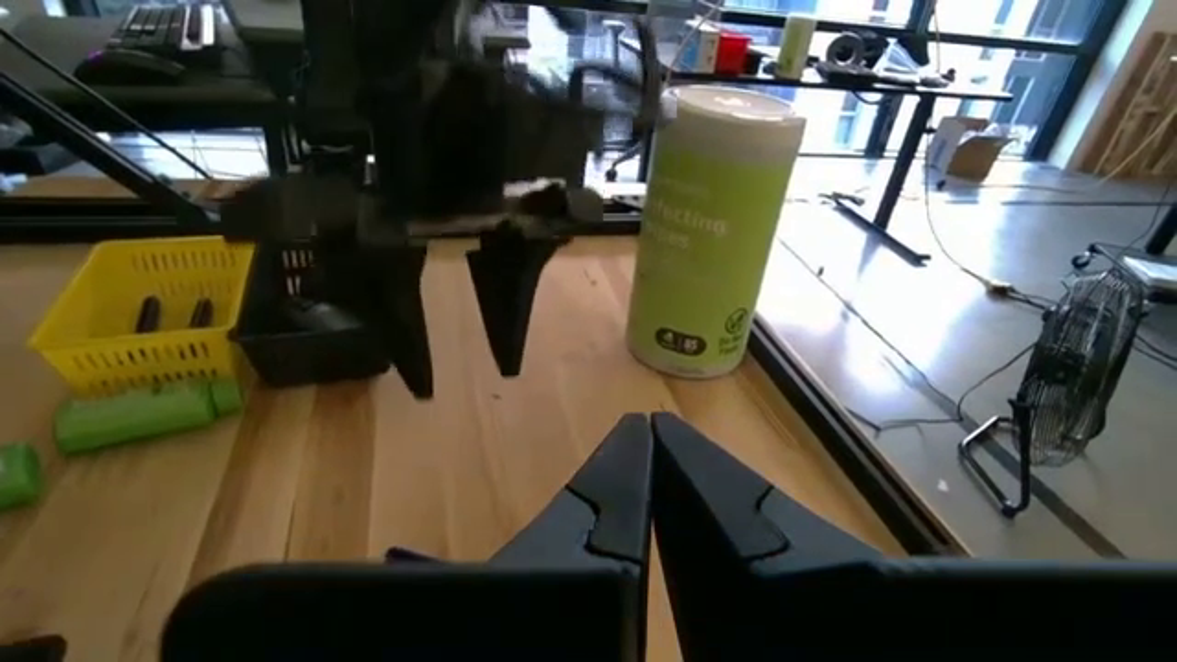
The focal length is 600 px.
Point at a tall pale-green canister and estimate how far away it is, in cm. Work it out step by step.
Position in the image: (719, 232)
Edge pixels: (642, 217), (771, 245)
Apparent span = √((771 − 642)² + (245 − 217)²) = 132 px
Physical span ≈ 10.0 cm
Distance from the camera = focal length × physical span / apparent span = 600 × 10.0 / 132 = 45.5 cm
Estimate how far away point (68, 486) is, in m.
0.345
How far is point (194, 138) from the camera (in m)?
0.893
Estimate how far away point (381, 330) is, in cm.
27.1
